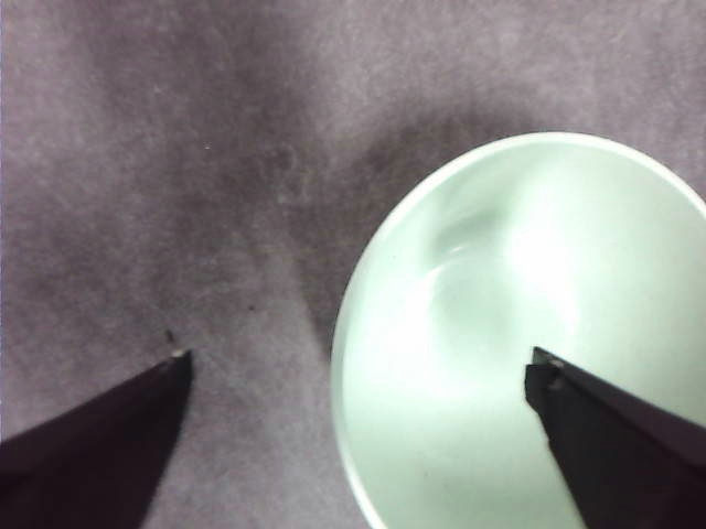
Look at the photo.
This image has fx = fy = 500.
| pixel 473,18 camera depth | 208 mm. |
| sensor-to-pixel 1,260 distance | 167 mm. |
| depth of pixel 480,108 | 207 mm. |
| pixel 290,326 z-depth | 187 mm. |
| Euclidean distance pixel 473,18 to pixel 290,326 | 147 mm. |
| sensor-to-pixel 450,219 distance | 177 mm. |
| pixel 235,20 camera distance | 187 mm. |
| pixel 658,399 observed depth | 178 mm. |
